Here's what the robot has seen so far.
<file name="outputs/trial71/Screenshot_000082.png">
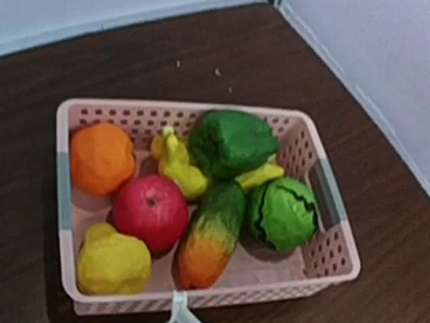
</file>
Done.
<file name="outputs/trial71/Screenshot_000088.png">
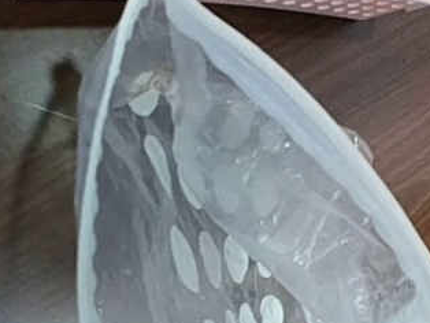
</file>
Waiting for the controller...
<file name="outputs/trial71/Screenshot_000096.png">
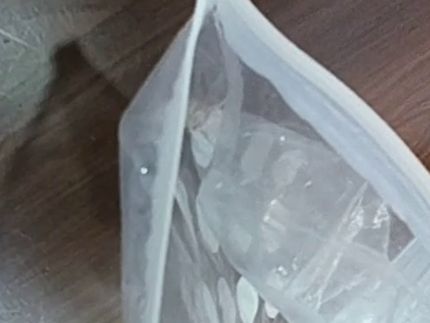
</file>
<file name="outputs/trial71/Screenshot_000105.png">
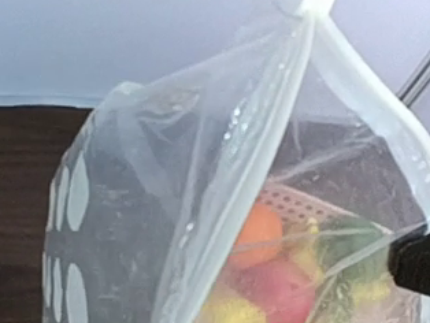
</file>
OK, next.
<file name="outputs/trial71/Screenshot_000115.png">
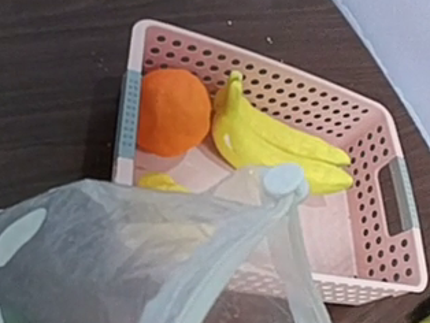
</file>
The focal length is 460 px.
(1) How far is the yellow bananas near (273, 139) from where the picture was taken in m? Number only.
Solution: 0.457
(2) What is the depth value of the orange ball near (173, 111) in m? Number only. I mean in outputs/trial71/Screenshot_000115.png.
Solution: 0.368
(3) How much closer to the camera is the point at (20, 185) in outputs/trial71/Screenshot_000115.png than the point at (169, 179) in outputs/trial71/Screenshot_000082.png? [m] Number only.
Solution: 0.110
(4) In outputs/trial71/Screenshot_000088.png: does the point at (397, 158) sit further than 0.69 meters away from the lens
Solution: no
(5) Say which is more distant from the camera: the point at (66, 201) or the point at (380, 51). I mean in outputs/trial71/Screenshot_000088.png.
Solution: point at (380, 51)
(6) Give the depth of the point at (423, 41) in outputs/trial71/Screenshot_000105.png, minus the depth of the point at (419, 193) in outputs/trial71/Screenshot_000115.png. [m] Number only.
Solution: 0.164
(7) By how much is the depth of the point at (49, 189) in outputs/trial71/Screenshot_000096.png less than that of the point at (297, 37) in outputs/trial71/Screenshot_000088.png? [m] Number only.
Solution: 0.113
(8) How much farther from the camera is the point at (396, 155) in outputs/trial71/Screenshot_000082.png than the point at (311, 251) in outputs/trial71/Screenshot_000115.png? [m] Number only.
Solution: 0.262
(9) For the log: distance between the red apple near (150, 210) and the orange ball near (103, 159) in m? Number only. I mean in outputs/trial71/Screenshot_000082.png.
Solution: 0.068
